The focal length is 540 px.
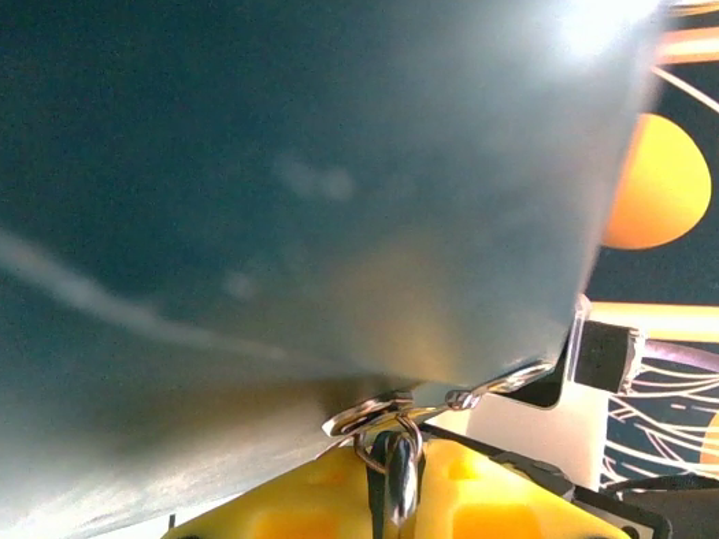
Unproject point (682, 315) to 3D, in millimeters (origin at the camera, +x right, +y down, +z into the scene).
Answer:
(389, 55, 629)

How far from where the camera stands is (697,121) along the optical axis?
651 millimetres

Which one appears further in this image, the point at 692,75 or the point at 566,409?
the point at 692,75

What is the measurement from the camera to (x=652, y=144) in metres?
0.665

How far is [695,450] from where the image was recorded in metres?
0.605

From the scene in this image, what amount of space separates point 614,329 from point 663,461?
0.548 metres

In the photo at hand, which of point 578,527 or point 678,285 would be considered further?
point 678,285

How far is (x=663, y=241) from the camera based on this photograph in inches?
25.45

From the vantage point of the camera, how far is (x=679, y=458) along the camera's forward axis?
2.000 feet

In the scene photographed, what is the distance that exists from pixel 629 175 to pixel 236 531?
28.25 inches

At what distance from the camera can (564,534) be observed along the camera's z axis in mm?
62

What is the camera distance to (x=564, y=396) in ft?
0.621

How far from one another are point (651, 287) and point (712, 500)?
48.7 centimetres

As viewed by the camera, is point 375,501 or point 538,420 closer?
point 375,501

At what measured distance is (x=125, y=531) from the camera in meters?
0.170

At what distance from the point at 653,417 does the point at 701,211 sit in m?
0.257

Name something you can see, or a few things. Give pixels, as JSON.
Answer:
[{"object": "dark printed box", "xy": [280, 168]}]

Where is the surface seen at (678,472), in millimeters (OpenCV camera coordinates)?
(374, 238, 608)
